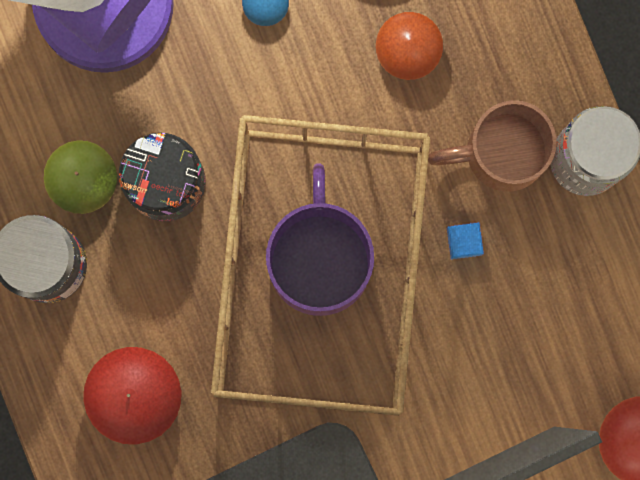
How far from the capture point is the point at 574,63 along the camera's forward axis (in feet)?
7.046

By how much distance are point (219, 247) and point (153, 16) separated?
202 mm

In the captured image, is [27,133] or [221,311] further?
[27,133]

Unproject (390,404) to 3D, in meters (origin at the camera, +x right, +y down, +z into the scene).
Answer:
(0.059, 0.139, 2.129)

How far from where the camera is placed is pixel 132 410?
80.93 inches

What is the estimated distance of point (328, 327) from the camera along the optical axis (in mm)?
2133

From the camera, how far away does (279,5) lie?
211.5 centimetres

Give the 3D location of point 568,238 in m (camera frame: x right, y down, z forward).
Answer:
(0.210, -0.001, 2.138)

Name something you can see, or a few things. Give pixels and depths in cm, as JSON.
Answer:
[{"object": "jar", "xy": [596, 151], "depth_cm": 200.0}, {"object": "mug", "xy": [320, 255], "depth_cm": 213.3}]

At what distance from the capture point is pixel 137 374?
81.07 inches

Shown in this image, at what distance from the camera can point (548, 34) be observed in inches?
84.61

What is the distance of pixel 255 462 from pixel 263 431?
1.12 inches

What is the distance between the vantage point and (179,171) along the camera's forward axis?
2043 mm

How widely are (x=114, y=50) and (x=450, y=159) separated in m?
0.296

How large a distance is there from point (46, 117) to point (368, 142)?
0.274 metres

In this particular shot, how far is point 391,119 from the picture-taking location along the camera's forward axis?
2.144 m
